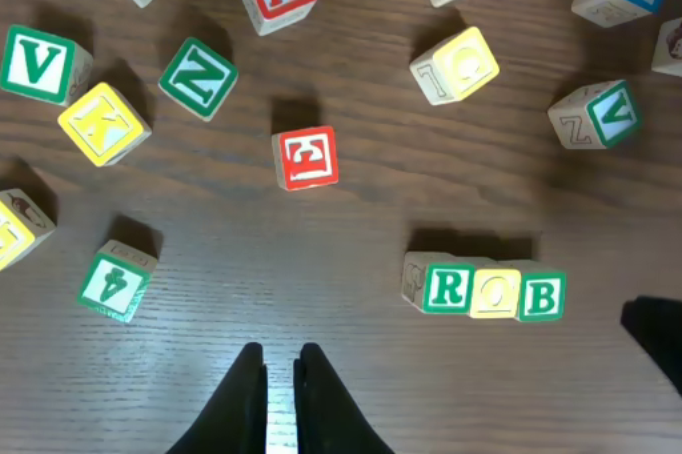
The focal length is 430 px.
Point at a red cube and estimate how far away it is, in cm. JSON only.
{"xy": [305, 157], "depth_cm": 22.7}
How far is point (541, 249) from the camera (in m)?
0.289
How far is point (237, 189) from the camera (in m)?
0.254
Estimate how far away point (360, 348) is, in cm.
28.0
